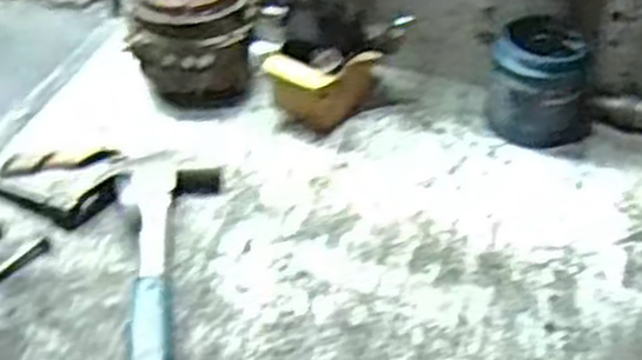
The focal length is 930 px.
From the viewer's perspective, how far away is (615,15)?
911 mm

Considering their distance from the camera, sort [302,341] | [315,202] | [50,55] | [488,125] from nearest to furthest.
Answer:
[302,341], [315,202], [488,125], [50,55]

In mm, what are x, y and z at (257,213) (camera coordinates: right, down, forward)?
(-58, 31, 845)

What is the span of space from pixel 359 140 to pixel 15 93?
379mm

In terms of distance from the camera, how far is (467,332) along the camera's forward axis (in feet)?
2.430

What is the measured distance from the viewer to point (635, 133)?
0.945 meters

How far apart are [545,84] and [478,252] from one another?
0.622ft

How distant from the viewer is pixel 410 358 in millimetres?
721

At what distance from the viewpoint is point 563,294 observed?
30.49 inches

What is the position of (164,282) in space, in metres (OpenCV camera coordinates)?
(-0.128, 0.084, 0.757)

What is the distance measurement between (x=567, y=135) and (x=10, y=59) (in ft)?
2.047

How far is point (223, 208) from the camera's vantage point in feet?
2.779

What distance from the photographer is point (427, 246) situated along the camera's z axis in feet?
2.681

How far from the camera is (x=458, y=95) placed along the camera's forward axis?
3.237 ft

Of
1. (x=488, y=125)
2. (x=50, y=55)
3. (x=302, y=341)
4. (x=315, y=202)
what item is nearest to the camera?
(x=302, y=341)

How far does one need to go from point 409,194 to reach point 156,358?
0.296 metres

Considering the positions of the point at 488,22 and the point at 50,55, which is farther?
the point at 50,55

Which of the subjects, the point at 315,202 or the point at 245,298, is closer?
the point at 245,298

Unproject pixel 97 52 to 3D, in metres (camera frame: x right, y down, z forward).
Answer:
(-0.246, -0.140, 1.022)

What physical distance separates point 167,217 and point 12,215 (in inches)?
5.56

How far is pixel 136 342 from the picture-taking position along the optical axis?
2.310 feet

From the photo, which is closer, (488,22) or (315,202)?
(315,202)

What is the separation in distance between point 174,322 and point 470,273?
25.2cm
